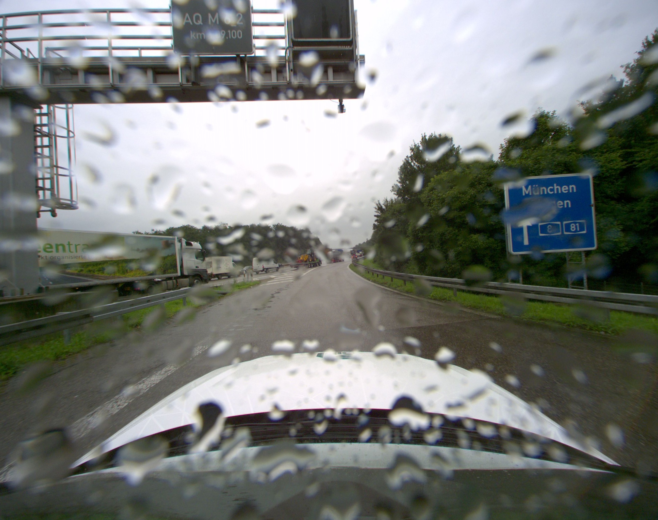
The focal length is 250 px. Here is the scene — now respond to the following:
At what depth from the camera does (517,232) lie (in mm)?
7331

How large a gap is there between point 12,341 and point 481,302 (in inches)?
388

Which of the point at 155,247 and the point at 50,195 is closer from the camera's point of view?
the point at 50,195

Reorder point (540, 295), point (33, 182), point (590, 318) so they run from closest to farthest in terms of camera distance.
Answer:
point (590, 318), point (540, 295), point (33, 182)

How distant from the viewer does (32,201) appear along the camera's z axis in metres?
6.01

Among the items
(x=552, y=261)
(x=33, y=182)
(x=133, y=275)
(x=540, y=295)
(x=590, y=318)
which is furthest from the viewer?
(x=133, y=275)

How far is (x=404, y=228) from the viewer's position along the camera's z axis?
24.4 m

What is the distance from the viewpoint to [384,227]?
3055 centimetres

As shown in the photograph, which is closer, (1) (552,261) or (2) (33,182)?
(2) (33,182)

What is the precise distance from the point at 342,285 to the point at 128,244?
1306 centimetres

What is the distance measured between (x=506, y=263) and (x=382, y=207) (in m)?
26.0

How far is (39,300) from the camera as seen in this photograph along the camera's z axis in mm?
5526

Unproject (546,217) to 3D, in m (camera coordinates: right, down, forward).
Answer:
(6.34, -1.21, 7.32)

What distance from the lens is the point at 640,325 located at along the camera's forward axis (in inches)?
178

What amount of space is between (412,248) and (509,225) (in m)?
8.12

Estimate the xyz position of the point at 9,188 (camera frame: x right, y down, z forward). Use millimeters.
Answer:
(-7416, -1588, 5632)

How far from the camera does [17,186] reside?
5.71 m

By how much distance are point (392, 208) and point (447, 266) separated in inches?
670

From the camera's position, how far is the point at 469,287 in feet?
24.4

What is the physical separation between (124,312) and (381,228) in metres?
33.9

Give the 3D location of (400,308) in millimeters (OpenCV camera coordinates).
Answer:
(2017, 1469, 7409)

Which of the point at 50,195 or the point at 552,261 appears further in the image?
the point at 552,261

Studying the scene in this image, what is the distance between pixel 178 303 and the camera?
10.6 meters
